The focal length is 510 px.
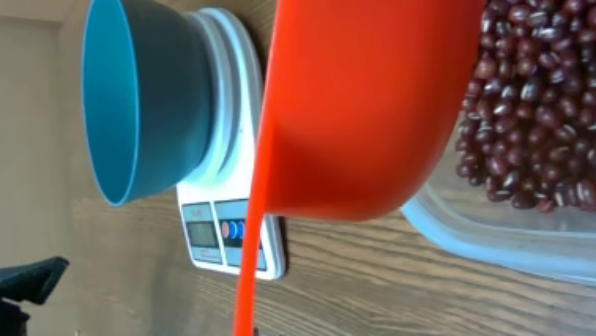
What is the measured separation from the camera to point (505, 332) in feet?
0.78

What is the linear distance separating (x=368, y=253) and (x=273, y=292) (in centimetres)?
12.0

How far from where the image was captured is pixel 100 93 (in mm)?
455

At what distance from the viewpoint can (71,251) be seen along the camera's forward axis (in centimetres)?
110.5

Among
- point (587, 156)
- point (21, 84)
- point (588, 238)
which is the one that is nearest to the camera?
point (588, 238)

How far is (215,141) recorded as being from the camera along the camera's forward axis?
14.79 inches

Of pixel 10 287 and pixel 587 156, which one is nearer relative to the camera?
pixel 587 156

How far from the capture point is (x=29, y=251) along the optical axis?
1.05 meters

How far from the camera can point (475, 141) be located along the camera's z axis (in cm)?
19.3

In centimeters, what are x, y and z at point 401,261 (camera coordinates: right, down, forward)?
(5.6, 5.1, 28.7)

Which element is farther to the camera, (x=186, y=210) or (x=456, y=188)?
(x=186, y=210)

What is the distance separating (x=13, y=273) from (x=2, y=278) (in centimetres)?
1.2

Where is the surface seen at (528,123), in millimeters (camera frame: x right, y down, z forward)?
(78, -15, 182)

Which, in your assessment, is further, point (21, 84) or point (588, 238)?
point (21, 84)

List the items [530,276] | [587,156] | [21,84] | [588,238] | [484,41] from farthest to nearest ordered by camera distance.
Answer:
1. [21,84]
2. [530,276]
3. [484,41]
4. [587,156]
5. [588,238]

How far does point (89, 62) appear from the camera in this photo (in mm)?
443

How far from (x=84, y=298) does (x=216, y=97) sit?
838mm

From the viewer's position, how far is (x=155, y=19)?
0.34m

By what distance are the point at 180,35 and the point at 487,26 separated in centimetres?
22.6

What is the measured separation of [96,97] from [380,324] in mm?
319

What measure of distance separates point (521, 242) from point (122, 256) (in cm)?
70.4

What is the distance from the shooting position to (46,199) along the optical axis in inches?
42.11

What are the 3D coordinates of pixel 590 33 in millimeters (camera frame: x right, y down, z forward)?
(91, -42, 171)
